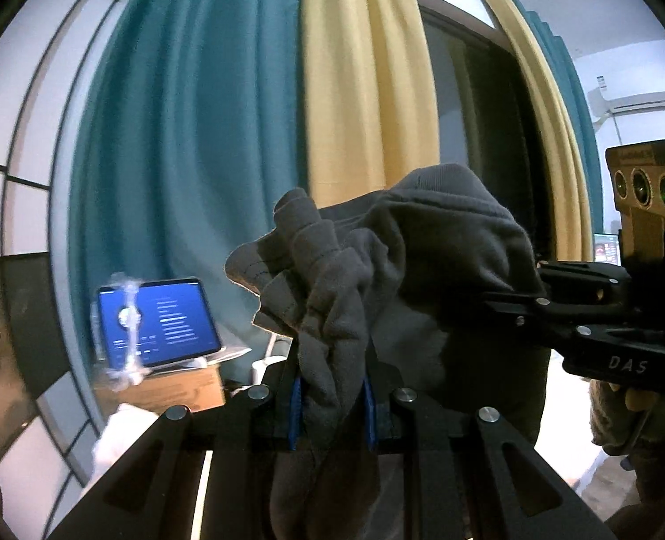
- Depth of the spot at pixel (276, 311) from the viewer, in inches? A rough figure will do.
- I'd estimate 4 in.
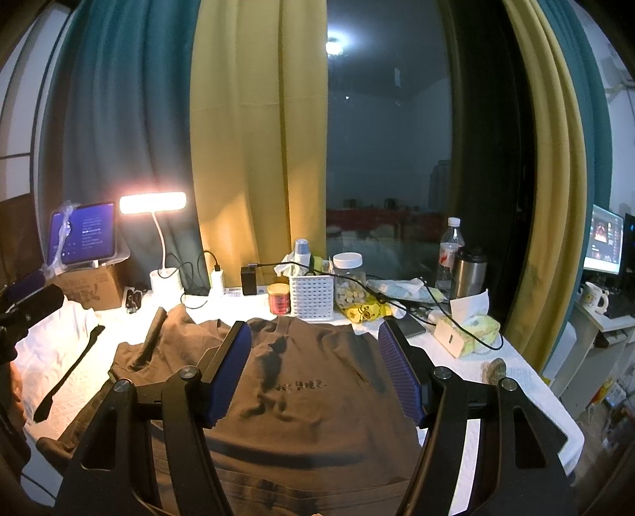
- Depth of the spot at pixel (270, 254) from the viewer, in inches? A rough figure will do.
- I'd estimate 25 in.
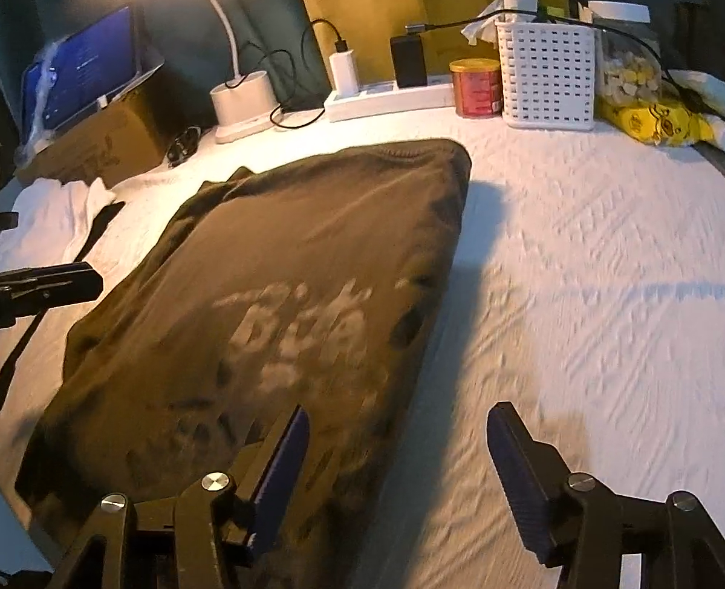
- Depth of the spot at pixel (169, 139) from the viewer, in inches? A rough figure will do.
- I'd estimate 22 in.
